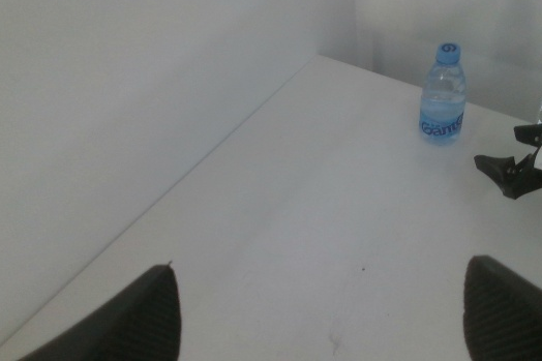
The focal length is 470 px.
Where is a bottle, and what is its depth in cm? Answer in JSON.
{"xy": [445, 88], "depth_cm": 64.4}
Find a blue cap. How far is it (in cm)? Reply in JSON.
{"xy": [447, 57], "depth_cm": 61.7}
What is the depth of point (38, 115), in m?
0.549
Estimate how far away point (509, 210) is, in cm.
64.4
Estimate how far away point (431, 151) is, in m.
0.733
